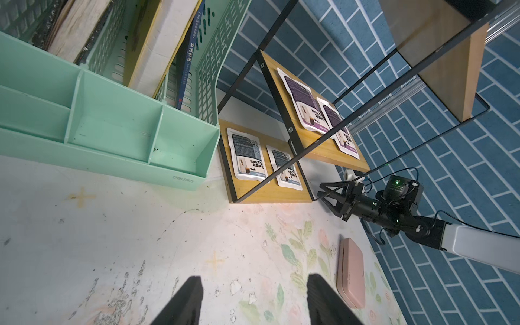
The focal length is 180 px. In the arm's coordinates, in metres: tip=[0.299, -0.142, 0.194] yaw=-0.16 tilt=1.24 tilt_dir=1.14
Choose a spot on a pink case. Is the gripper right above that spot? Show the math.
Pink case: pixel (349, 282)
Spot straight below the gripper: (152, 306)
Offset right in the picture ≈ 0.402 m
Offset up in the picture ≈ 0.062 m
Picture right, in the arm's axes = (cos(yaw), sin(yaw)) = (cos(-0.16), sin(-0.16)) = (0.987, -0.159)
Picture up, in the arm's axes = (-sin(yaw), cos(yaw)) = (0.159, 0.987)
Move = offset right · picture right + offset up · picture up = 0.402 · (0.987, -0.159) + 0.062 · (0.159, 0.987) = (0.407, -0.003) m
Goal = tip + move = (0.299, -0.142) + (0.407, -0.003) = (0.706, -0.145) m
Distance to move = √(0.407² + (-0.003)²) = 0.407 m
Lined up (within 0.02 m)? 0.407 ≥ 0.02, so no
